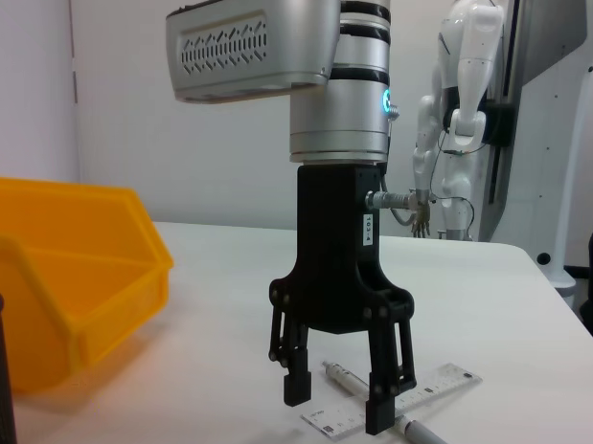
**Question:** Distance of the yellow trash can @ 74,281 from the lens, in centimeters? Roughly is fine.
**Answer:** 50 centimeters.

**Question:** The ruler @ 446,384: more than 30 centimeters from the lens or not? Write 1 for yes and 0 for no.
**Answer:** 1

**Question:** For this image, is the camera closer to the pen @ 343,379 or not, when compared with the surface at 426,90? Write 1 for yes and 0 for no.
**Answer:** 1

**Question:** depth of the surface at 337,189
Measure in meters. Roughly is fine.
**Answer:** 0.30 meters.

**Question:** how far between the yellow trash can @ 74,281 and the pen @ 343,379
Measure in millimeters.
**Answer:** 249 millimeters.

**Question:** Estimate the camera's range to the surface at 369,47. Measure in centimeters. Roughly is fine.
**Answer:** 29 centimeters.

